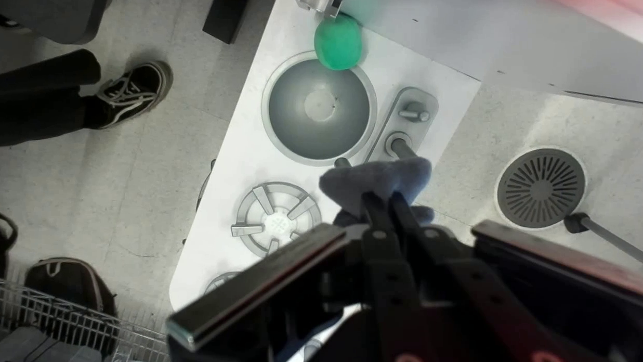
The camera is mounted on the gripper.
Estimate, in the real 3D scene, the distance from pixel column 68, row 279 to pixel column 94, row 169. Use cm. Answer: 34.3 centimetres
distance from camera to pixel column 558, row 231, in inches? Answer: 42.1 inches
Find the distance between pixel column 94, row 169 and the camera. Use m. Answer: 1.019 metres
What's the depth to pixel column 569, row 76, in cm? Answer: 26.3 centimetres
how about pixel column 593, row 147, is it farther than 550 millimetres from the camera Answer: Yes
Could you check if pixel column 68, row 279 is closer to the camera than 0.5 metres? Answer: No
